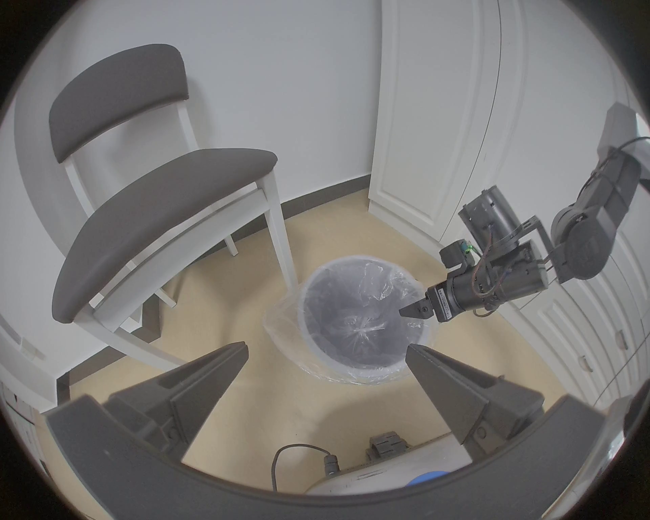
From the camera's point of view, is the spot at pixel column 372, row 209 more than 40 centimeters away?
yep

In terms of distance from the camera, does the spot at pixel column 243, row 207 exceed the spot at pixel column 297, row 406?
nope

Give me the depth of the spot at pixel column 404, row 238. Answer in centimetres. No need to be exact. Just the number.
76

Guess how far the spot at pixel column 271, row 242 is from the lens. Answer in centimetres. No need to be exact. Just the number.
76

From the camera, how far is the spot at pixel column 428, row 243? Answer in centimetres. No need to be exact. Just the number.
67

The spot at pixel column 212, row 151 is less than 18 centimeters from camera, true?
nope

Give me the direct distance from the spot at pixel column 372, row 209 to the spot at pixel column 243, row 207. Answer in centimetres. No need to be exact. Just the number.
75

